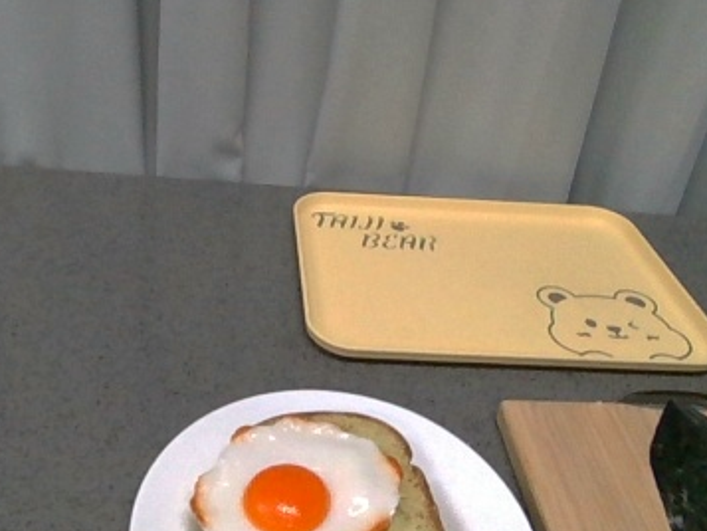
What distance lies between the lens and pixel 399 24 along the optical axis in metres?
0.675

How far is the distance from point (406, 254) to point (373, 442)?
0.283 meters

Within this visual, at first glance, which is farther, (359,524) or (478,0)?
(478,0)

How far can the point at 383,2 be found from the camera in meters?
0.660

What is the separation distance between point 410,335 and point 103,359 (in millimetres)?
219

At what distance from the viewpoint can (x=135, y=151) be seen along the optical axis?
73.0 cm

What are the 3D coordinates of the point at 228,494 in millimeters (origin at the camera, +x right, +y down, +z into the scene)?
(-61, 112, 381)

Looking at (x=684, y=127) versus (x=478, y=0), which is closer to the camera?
(x=478, y=0)

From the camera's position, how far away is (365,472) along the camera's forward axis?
39.4 centimetres

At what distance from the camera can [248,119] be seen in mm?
724

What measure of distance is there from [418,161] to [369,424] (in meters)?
0.381

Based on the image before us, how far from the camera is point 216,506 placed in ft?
1.229

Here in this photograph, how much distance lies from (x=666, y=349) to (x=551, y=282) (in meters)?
0.102

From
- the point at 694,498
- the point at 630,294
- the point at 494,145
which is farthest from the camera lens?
the point at 494,145

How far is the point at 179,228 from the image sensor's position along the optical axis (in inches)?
26.52

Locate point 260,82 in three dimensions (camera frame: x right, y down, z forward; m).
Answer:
(-0.084, -0.163, 0.704)

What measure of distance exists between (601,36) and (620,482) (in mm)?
405

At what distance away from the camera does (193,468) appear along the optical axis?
0.407 metres

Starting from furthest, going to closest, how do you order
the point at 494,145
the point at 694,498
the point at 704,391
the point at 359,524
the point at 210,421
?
the point at 494,145
the point at 704,391
the point at 210,421
the point at 359,524
the point at 694,498

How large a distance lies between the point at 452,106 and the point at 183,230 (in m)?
0.268

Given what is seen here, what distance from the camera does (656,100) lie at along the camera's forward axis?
0.759 meters

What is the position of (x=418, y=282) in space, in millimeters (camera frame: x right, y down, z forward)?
(50, 14, 645)

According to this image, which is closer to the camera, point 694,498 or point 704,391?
point 694,498
